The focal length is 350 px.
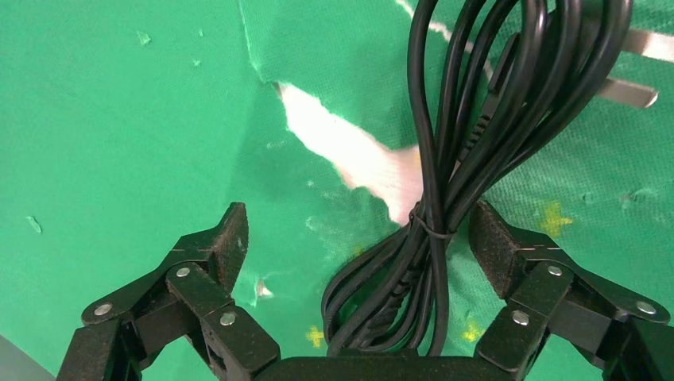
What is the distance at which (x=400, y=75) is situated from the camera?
0.147m

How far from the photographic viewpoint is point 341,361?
0.237 feet

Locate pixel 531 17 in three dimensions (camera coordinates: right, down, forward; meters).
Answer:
(0.055, -0.051, 0.097)

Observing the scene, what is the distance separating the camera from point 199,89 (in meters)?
0.182

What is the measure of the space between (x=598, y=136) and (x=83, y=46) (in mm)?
261

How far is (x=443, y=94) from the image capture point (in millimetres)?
133

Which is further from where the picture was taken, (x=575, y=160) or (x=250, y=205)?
(x=250, y=205)

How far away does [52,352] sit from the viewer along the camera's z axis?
1.100 ft

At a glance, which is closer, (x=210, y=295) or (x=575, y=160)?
(x=210, y=295)

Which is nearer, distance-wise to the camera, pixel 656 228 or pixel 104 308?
pixel 104 308

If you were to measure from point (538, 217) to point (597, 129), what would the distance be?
0.042m

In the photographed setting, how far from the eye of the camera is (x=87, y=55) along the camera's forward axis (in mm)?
196

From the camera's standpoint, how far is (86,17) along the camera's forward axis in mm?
188

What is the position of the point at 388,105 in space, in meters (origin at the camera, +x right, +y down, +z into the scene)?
(0.022, -0.040, 0.153)

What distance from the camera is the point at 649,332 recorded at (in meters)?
0.083

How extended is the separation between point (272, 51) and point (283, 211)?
8.2cm

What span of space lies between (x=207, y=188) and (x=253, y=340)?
0.141 metres

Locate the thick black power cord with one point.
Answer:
[446,158]
